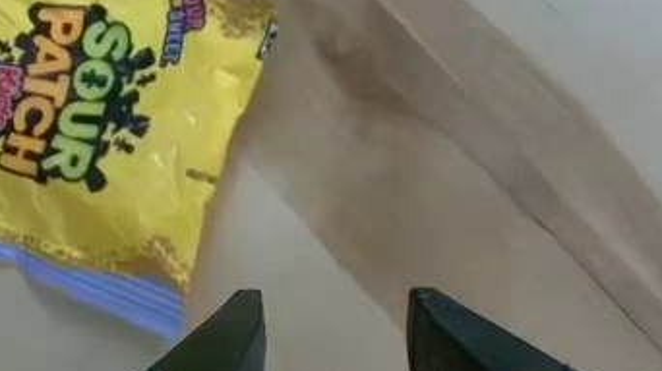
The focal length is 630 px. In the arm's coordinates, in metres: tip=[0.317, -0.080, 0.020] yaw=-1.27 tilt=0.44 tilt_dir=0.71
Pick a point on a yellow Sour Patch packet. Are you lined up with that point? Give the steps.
Yellow Sour Patch packet: pixel (103, 35)
Where the gripper would land: (364, 310)
Offset right in the picture ~ -0.054 m
Offset up in the picture ~ 0.059 m
Picture right, in the arm's axes = (cos(yaw), sin(yaw)) = (cos(-1.27), sin(-1.27)) = (0.296, -0.955)
Picture up, in the arm's axes = (-sin(yaw), cos(yaw)) = (0.955, 0.296)
Move = offset right * picture right + offset up * picture up = -0.054 * (0.296, -0.955) + 0.059 * (0.955, 0.296) = (0.040, 0.069) m
New position = tip + move = (0.317, -0.080) + (0.040, 0.069) = (0.357, -0.011) m
Length of the move = sqrt(0.040**2 + 0.069**2) = 0.080 m
Lined up (within 0.02 m)? 0.080 >= 0.02, so no
